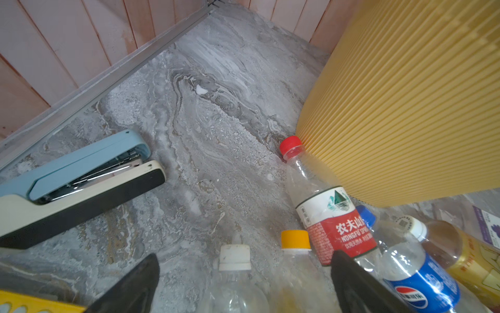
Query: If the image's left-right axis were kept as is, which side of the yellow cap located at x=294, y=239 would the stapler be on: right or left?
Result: Left
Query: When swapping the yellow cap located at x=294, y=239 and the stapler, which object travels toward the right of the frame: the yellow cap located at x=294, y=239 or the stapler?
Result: The stapler
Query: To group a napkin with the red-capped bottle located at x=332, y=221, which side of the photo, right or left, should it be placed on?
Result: Right
